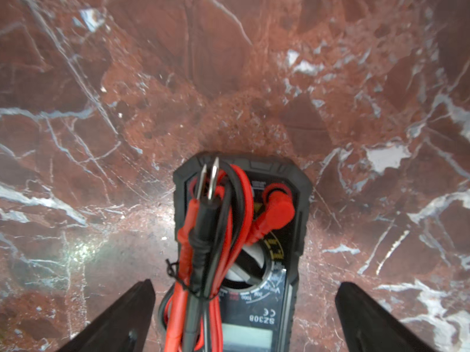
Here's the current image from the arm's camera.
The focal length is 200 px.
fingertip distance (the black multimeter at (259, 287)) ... 1.0 cm
